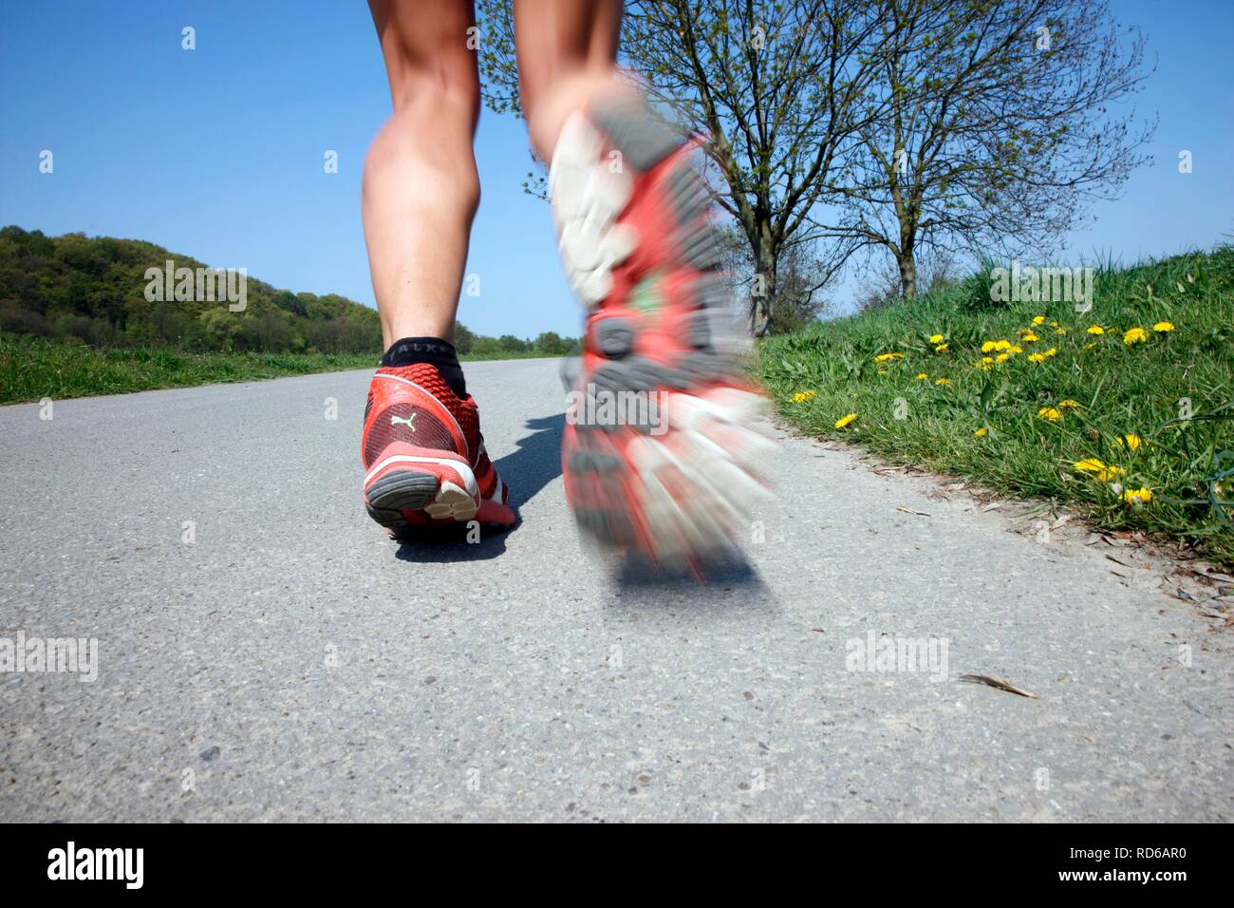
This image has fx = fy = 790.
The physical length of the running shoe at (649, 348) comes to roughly 0.26 m.
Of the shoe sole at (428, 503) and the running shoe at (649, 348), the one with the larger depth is the shoe sole.
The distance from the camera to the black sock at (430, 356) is 0.57 m.
